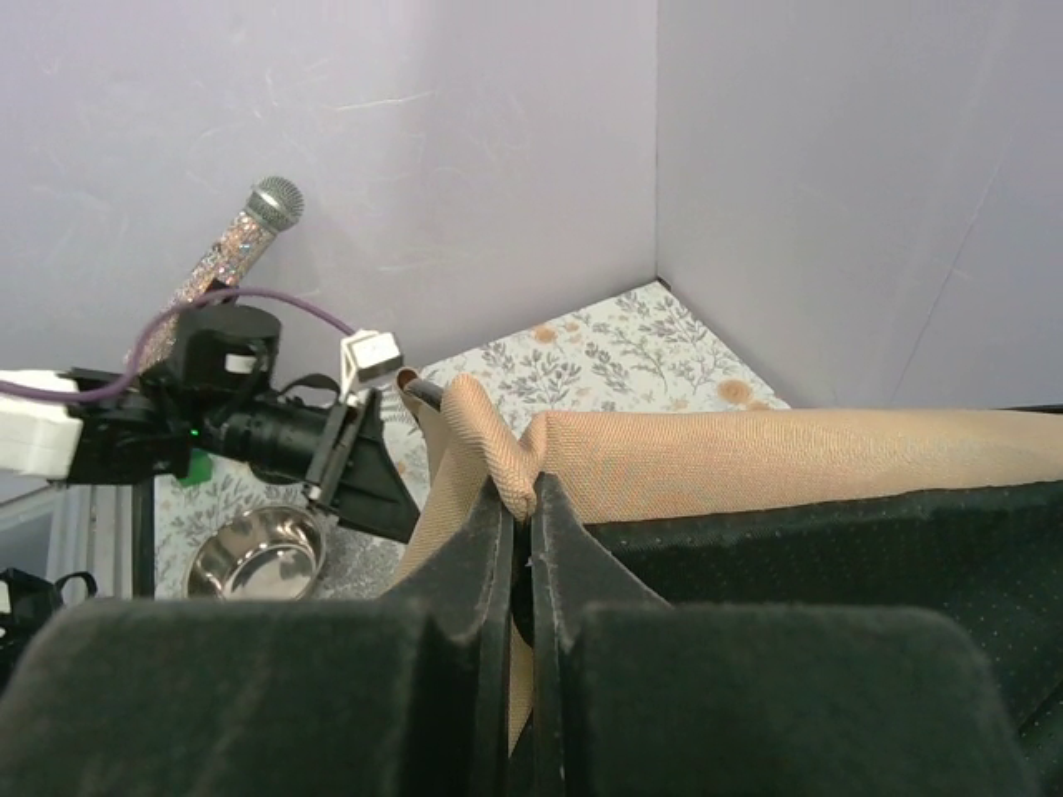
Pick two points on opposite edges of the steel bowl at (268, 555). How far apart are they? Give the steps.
Real span ≈ 12.9 cm
Edge pixels: (196, 552), (324, 552)
Span in the image = 324 - 196 = 128 px
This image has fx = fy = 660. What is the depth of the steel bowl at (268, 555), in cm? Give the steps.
Depth = focal length · real span / span in the image = 660 · 12.9 / 128 = 66.5 cm
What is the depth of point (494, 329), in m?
0.903
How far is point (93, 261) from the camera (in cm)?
64.9
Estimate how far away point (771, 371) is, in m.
0.773
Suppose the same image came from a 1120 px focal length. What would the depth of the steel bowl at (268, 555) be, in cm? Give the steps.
Depth = focal length · real span / span in the image = 1120 · 12.9 / 128 = 112.9 cm
